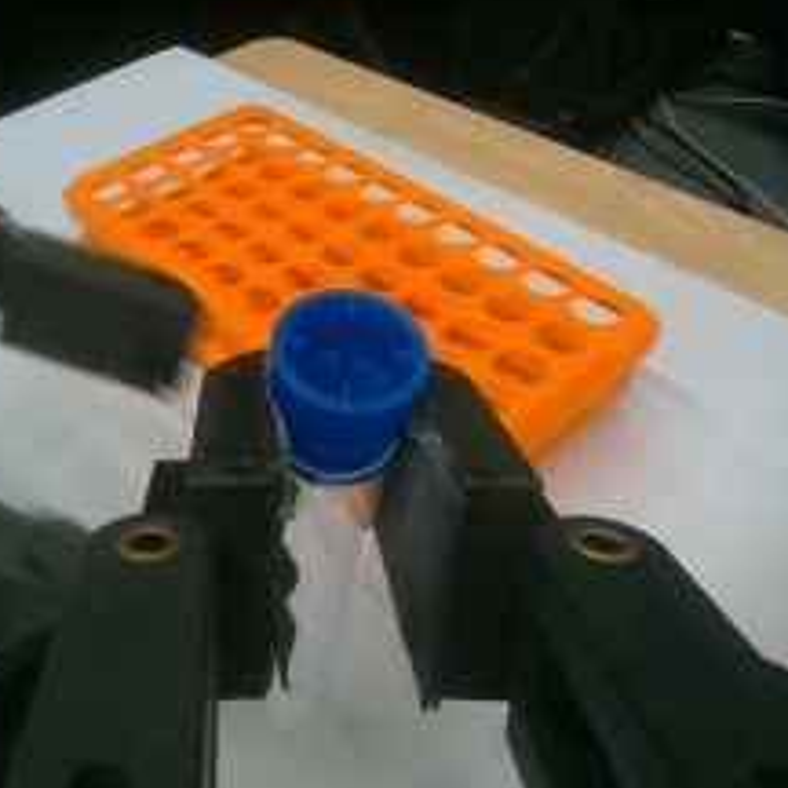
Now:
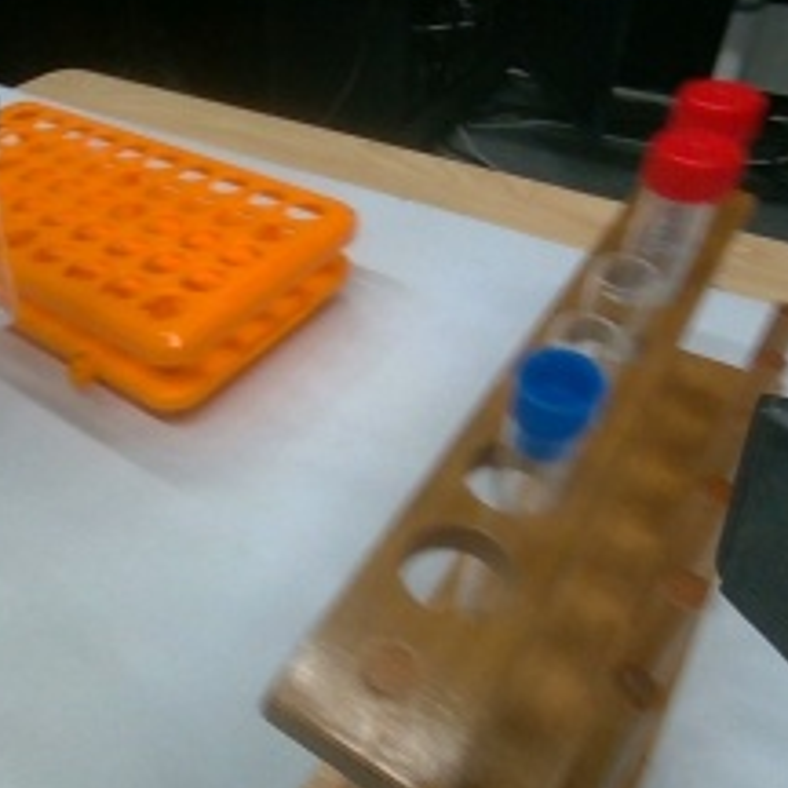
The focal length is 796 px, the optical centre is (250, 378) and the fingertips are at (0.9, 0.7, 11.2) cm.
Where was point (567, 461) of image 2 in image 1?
out of view
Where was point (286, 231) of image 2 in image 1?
[577, 337]
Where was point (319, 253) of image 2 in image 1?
[616, 371]
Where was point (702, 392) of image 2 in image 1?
out of view
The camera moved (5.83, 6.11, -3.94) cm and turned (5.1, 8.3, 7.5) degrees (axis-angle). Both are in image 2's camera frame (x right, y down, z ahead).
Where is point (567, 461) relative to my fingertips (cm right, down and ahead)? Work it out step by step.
Same point in image 1: out of view, so can't triangulate
Depth ≈ 15.7 cm
Right of the camera = (x − centre x) × depth ÷ focal length = (567 − 250) × 15.7 ÷ 796 = 6.3 cm
Down from the camera = (y − centre y) × depth ÷ focal length = (461 − 378) × 15.7 ÷ 796 = 1.6 cm
From the fingertips = (right, down, depth) − fingertips = (6.3, 1.6, 15.7) − (0.9, 0.7, 11.2) = (5.4, 0.9, 4.5) cm
Between the fingers? no
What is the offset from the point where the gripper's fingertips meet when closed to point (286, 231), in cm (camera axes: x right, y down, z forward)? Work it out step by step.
Same point in image 1: (577, 337)
Lens distortion: small
Without the rotation = (577, 337) rotated by (-5.1, -8.3, -7.5) degrees = (445, 375)
Disparity in x = 445 − 286 = 159 px
Pixels from centre = 445 − 250 = 195 px
Depth = (focal length × move right − pixels from centre × move ahead) ÷ disparity = (796 × 5.83 − 195 × (-3.94)) ÷ 159 = (4640.68 − (-768.3)) ÷ 159 = 5408.98 ÷ 159 = 34.0 cm
Right of the camera = (x − centre x) × depth ÷ focal length = (286 − 250) × 34.0 ÷ 796 = 1.5 cm
Down from the camera = (y − centre y) × depth ÷ focal length = (231 − 378) × 34.0 ÷ 796 = -6.3 cm
From the fingertips = (right, down, depth) − fingertips = (1.5, -6.3, 34.0) − (0.9, 0.7, 11.2) = (0.6, -7.0, 22.8) cm
Between the fingers? no
